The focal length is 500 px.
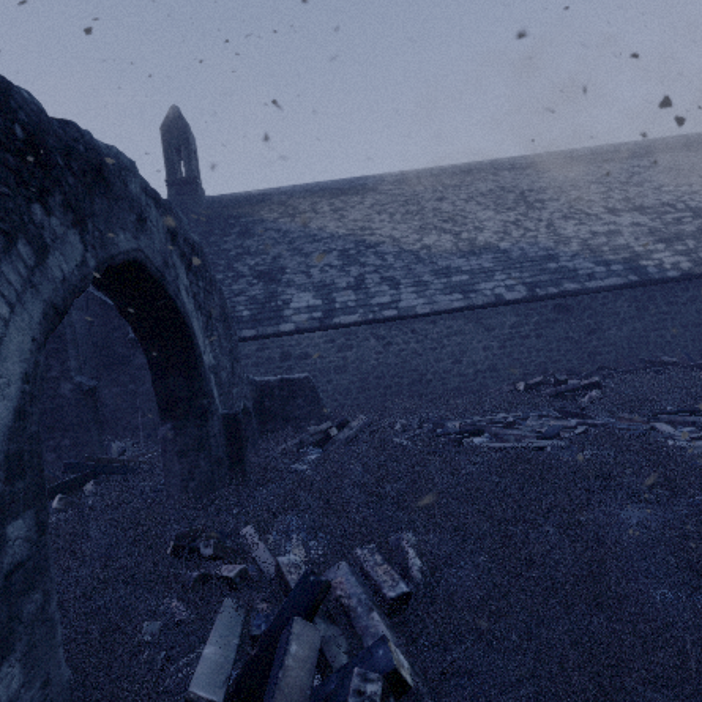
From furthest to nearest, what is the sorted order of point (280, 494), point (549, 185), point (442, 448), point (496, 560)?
point (549, 185) > point (442, 448) > point (280, 494) > point (496, 560)

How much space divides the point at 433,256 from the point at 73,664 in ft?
50.0

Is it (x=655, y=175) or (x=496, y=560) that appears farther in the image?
(x=655, y=175)

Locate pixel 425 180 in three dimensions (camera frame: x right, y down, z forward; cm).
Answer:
(303, -719, 2128)

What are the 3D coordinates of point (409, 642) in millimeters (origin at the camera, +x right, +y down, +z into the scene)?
(410, 2180, 4038)

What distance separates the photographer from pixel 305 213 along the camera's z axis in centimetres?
1930

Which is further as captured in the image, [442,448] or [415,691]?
[442,448]

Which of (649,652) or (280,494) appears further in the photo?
(280,494)

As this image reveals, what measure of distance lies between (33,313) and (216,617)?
107 inches

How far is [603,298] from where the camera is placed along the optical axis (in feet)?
52.6

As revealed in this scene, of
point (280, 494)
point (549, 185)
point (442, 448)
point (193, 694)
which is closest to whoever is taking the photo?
point (193, 694)

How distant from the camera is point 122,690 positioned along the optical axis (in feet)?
12.0

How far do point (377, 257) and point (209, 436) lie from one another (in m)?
10.9

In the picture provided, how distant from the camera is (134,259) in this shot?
209 inches

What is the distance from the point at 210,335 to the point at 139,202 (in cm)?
322

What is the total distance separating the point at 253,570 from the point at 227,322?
572 cm

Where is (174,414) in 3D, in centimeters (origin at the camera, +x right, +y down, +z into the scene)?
(-278, 98, 770)

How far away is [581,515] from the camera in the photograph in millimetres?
5576

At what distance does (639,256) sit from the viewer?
16.8 metres

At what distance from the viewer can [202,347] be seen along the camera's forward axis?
25.4 ft

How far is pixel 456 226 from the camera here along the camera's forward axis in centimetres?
1836

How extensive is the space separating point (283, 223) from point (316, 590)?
16.6 m

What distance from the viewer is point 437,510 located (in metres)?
6.53
